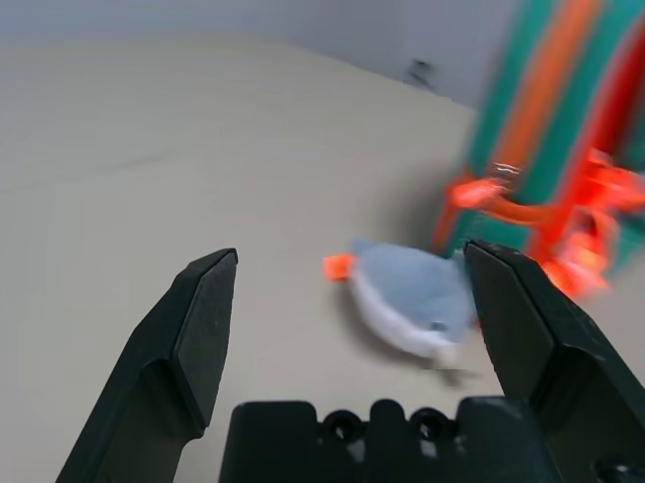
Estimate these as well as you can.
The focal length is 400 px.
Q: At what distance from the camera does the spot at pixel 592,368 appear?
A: About 3 in from the camera.
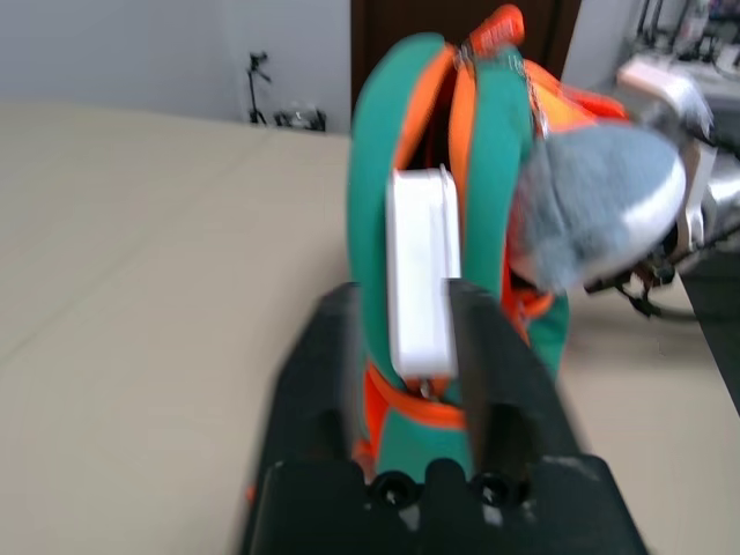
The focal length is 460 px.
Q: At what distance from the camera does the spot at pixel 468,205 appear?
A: About 8 in from the camera.
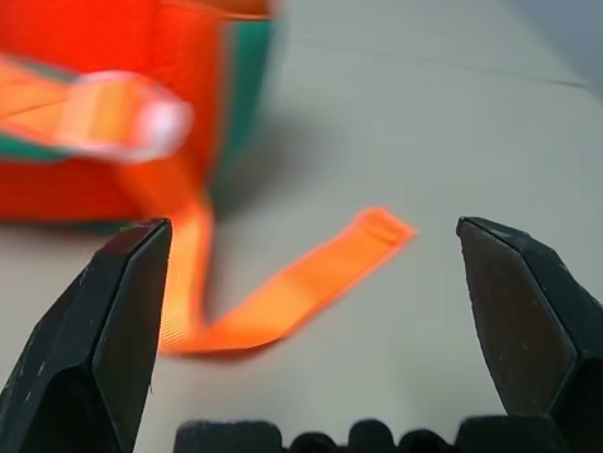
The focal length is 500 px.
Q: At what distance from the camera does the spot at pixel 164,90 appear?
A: About 7 in from the camera.
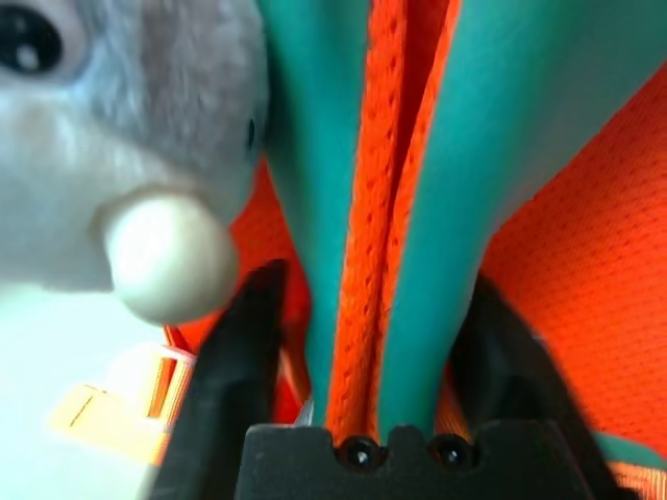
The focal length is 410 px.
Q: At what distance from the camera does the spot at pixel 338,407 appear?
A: About 3 in from the camera.
